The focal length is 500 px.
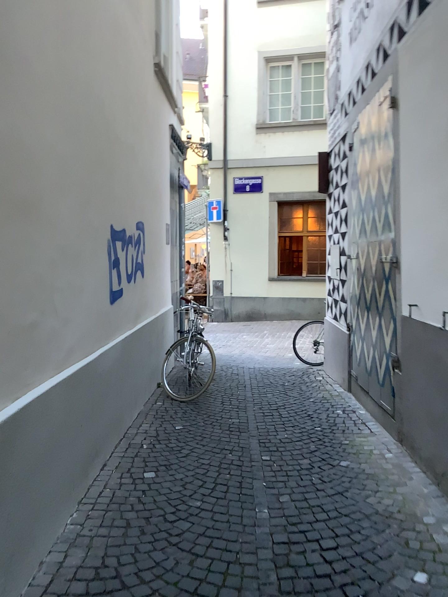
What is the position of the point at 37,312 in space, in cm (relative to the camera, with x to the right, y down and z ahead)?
(-85, 9, 225)

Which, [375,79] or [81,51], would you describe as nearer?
[81,51]

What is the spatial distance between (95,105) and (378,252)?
2.51 metres

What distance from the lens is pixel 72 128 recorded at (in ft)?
9.03

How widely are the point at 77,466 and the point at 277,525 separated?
44.4 inches

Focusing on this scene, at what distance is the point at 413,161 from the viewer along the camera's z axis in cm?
328

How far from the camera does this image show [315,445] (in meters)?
3.74

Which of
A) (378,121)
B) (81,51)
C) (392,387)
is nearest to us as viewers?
(81,51)

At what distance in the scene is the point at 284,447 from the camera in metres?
3.71

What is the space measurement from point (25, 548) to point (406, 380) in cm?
262

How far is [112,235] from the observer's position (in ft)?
12.0

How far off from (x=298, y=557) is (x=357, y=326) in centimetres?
296

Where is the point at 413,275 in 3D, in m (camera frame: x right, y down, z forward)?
(1.29, -0.11, 3.37)

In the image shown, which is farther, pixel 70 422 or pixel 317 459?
pixel 317 459

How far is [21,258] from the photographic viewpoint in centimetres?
209

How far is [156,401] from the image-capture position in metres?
4.88

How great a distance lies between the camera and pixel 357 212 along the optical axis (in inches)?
196

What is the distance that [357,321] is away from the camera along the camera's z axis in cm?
495

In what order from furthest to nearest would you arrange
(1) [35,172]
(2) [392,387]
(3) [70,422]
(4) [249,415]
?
(4) [249,415]
(2) [392,387]
(3) [70,422]
(1) [35,172]

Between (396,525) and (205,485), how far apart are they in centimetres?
112

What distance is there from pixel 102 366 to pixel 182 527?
3.90ft

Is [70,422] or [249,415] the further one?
[249,415]

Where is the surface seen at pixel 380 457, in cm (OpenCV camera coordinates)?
(109, 115, 344)
